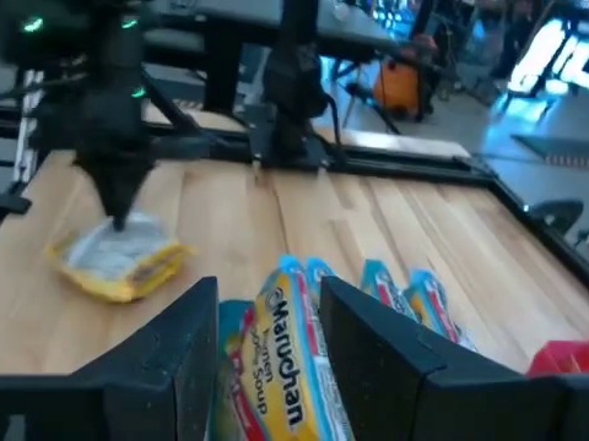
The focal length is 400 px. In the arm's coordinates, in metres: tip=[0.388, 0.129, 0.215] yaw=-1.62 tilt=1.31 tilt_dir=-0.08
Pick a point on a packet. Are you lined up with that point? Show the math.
Packet: at (119, 260)
Where the gripper would land if lowered straight down: below the picture
Error right in the picture ~ -0.101 m
Error up in the picture ~ 0.211 m
Picture right, in the arm's axes = (cos(yaw), sin(yaw)) = (cos(-1.62), sin(-1.62)) = (-0.049, -0.999)
Picture up, in the arm's axes = (-sin(yaw), cos(yaw)) = (0.999, -0.049)
Move = error right * picture right + error up * picture up = -0.101 * (-0.049, -0.999) + 0.211 * (0.999, -0.049) = (0.216, 0.091) m
New position = tip + move = (0.388, 0.129) + (0.216, 0.091) = (0.604, 0.220) m
Length of the move = sqrt(0.216**2 + 0.091**2) = 0.234 m
Lined up (within 0.02 m)? 0.234 >= 0.02, so no
